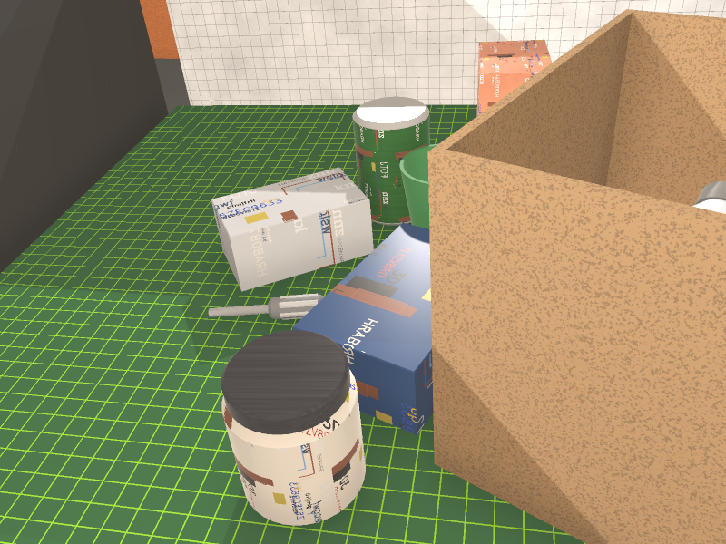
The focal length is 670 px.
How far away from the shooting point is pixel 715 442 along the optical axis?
0.951 ft

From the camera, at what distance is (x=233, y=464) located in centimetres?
44.3

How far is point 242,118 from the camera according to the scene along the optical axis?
944 millimetres

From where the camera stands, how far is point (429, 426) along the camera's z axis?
45.7 cm

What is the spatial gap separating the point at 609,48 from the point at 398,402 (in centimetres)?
27.4

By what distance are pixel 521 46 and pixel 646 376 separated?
0.46 metres

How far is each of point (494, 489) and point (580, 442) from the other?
0.09 m

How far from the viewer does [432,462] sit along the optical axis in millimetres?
432

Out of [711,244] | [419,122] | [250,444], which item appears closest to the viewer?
[711,244]

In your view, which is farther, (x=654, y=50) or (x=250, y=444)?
(x=654, y=50)

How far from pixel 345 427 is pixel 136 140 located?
2.313ft

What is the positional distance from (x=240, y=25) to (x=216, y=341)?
0.61 m

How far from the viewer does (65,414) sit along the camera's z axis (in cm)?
49.3

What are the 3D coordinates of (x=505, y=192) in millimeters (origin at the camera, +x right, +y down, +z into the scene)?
(62, -35, 291)

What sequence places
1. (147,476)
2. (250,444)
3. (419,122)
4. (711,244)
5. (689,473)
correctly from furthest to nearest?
(419,122) > (147,476) > (250,444) > (689,473) > (711,244)

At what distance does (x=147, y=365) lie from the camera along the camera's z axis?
1.739 feet

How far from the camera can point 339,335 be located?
0.45 meters

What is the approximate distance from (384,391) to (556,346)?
0.15m

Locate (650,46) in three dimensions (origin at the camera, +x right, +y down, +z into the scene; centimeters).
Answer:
(20.0, -15.7, 46.6)

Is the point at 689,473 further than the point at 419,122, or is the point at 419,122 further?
the point at 419,122

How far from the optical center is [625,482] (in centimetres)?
33.5

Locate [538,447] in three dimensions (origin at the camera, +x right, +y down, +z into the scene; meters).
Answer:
(0.095, 0.095, 0.362)
